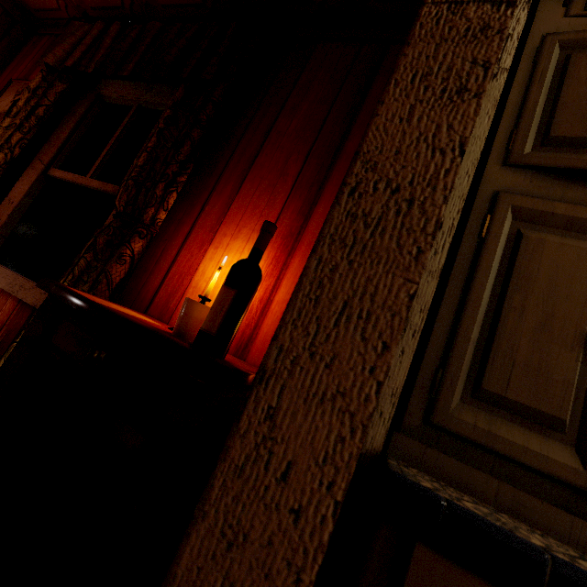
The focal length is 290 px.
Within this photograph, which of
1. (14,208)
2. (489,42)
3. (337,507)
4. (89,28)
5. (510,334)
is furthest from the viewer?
(89,28)

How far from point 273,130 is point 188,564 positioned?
1.86 meters

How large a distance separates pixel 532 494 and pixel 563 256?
1.62 feet

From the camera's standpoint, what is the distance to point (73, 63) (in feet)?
6.82

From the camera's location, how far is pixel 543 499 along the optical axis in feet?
1.77

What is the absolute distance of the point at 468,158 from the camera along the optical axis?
0.76 meters

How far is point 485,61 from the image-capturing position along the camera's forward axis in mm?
673

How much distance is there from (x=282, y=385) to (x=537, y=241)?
665 mm

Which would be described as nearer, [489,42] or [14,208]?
[489,42]

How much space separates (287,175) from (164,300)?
0.92 meters

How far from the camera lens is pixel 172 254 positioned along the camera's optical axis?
62.6 inches

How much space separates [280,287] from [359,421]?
36.3 inches

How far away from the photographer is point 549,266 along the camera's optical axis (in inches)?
25.7

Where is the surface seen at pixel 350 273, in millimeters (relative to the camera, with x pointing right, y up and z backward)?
(114, 39, -586)

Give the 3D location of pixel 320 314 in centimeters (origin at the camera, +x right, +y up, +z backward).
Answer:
(5, -4, -57)

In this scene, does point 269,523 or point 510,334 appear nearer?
point 269,523

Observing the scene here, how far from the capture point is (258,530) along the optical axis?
0.48 meters

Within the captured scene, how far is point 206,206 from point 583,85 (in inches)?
59.9

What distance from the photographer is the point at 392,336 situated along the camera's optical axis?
1.73 feet

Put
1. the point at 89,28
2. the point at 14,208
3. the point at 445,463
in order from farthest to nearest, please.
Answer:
the point at 89,28 > the point at 14,208 > the point at 445,463

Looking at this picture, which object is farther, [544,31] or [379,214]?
[544,31]

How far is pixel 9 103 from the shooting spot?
258cm

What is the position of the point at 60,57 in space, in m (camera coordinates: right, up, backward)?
(-1.72, 1.75, -2.17)
